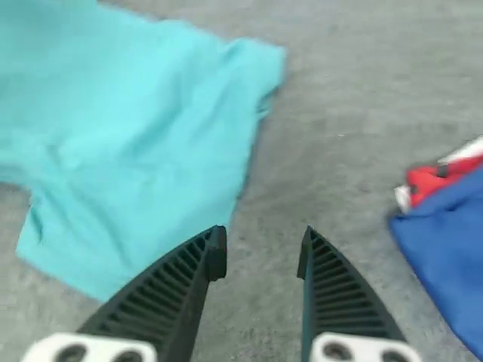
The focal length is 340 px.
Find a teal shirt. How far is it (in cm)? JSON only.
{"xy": [129, 143], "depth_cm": 24.7}
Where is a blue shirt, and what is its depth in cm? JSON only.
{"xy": [445, 240], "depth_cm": 24.5}
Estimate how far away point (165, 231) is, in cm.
24.1
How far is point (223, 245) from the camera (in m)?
0.13
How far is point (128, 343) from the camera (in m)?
0.07
